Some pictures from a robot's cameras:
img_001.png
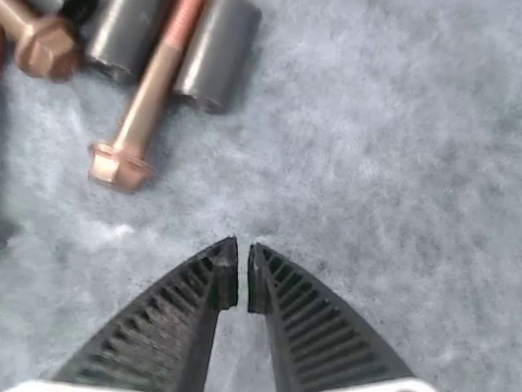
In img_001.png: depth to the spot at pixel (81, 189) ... 14 cm
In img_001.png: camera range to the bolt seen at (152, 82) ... 14 cm
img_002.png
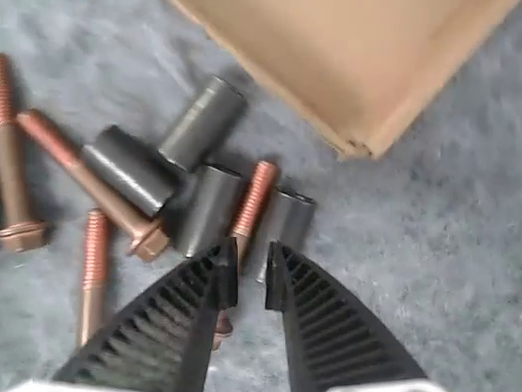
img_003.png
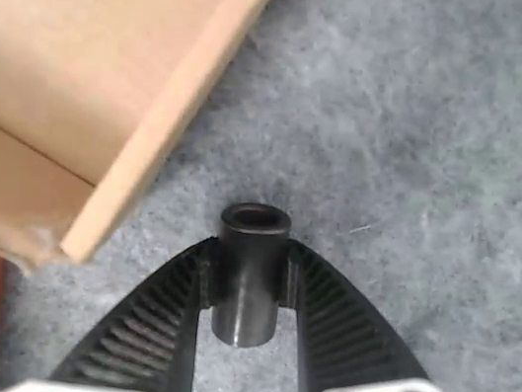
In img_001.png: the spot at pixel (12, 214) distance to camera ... 14 cm
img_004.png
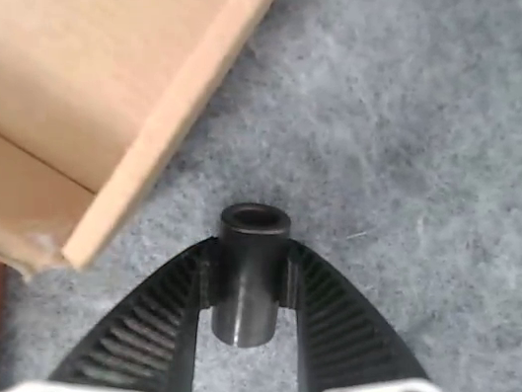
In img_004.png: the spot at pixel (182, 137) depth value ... 10 cm
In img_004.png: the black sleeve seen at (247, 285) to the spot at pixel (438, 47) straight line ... 8 cm
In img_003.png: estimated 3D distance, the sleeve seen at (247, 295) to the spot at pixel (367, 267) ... 4 cm
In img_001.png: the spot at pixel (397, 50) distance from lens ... 15 cm
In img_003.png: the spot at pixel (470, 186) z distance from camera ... 13 cm
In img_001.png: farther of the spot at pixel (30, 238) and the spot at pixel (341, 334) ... the spot at pixel (30, 238)
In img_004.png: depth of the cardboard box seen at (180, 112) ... 8 cm
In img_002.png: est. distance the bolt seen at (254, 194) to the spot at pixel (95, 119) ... 7 cm
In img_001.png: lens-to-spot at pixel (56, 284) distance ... 14 cm
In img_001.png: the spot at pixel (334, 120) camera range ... 15 cm
